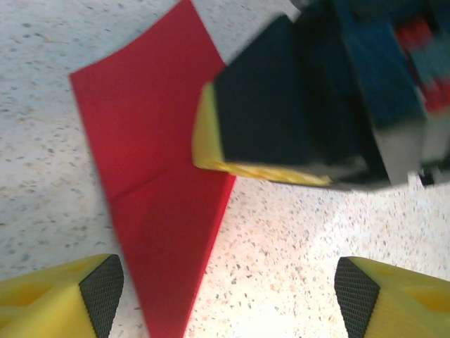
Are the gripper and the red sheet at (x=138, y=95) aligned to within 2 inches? no
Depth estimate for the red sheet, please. 7.1 inches
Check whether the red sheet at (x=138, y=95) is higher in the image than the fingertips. yes
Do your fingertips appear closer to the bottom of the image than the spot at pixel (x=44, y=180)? yes
